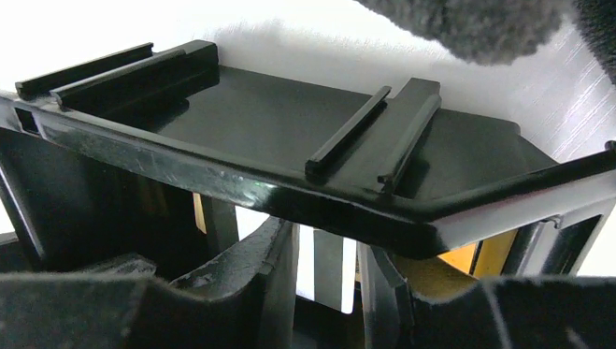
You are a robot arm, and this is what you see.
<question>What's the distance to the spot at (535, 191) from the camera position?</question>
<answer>3.1in.</answer>
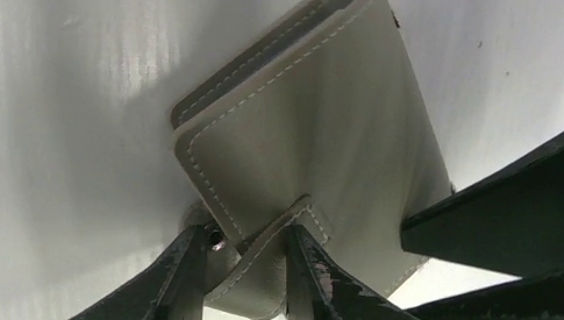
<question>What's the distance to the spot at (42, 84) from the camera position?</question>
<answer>4.8in.</answer>
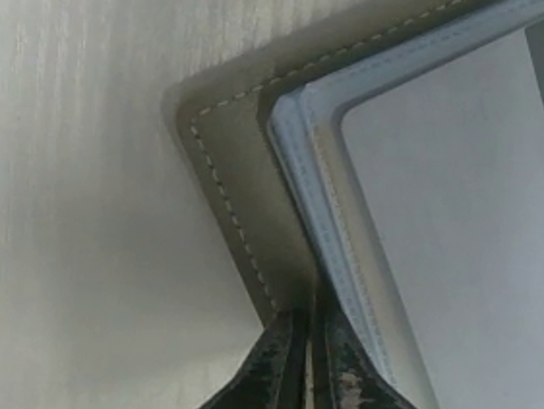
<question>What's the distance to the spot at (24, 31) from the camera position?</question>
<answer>5.1in.</answer>
